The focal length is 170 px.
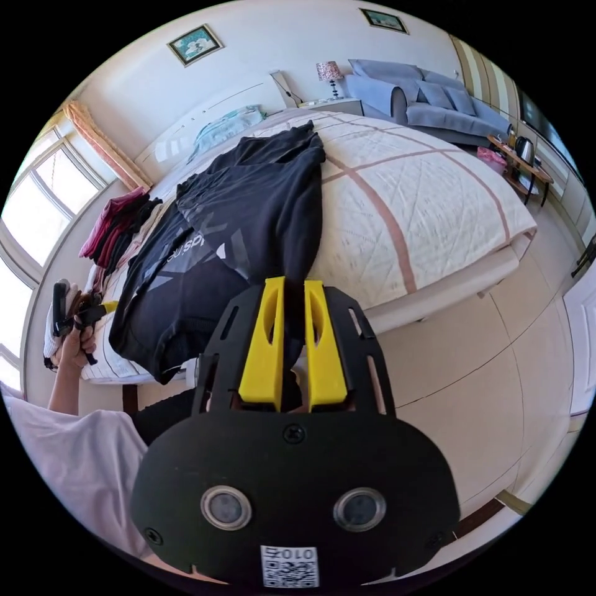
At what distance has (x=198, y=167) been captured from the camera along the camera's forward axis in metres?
0.750

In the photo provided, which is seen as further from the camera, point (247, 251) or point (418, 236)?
point (247, 251)

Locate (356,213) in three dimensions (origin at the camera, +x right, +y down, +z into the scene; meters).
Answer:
(0.066, -0.102, 0.175)

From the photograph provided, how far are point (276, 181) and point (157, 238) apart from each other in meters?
0.369

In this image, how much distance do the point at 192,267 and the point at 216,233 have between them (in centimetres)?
6.7

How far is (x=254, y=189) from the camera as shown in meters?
0.259

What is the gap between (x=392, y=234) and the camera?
160 mm

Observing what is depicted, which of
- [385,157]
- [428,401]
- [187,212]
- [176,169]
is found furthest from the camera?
[176,169]

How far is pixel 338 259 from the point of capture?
177mm

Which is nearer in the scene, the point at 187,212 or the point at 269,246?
the point at 269,246

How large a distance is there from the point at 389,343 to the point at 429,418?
1.233 feet

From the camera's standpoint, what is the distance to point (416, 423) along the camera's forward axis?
1.648ft

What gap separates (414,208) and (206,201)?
0.381 metres

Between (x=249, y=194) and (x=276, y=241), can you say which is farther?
(x=249, y=194)

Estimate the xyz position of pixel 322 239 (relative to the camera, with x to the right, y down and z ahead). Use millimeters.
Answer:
(27, -70, 182)

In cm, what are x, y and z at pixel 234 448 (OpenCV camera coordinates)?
(-1.9, 4.4, 4.0)

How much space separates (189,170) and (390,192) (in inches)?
55.72

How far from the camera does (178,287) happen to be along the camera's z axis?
242 mm

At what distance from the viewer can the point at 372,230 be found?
0.546 feet

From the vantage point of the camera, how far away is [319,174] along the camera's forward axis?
213 millimetres

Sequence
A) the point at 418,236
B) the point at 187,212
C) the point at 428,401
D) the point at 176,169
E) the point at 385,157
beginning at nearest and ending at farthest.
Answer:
the point at 418,236 → the point at 385,157 → the point at 187,212 → the point at 428,401 → the point at 176,169

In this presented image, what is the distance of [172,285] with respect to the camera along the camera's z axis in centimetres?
25.1

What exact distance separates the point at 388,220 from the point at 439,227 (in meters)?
0.062
